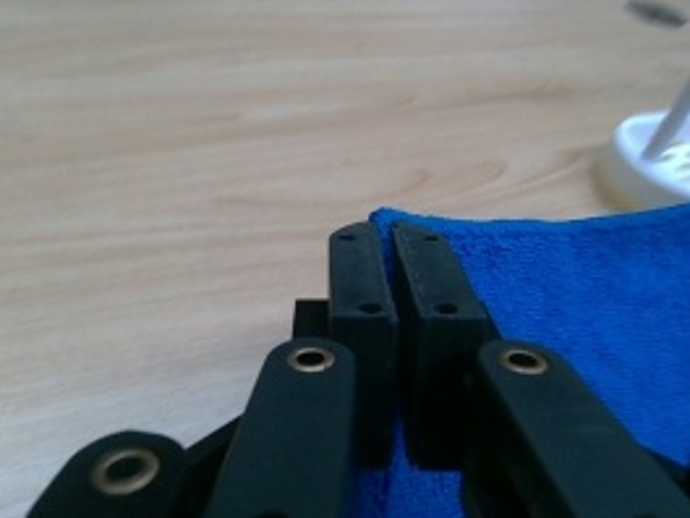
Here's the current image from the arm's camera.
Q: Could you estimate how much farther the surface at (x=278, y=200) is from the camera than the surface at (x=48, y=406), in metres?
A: Around 0.07 metres, I think.
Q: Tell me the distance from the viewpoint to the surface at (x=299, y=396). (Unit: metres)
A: Around 0.06 metres.
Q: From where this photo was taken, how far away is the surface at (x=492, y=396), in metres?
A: About 0.07 metres from the camera.
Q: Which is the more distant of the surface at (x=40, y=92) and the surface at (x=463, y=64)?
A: I think the surface at (x=463, y=64).
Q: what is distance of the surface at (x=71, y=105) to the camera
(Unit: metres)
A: 0.26 metres.
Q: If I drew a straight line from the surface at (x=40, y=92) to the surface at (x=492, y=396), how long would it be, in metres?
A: Roughly 0.27 metres in a straight line.
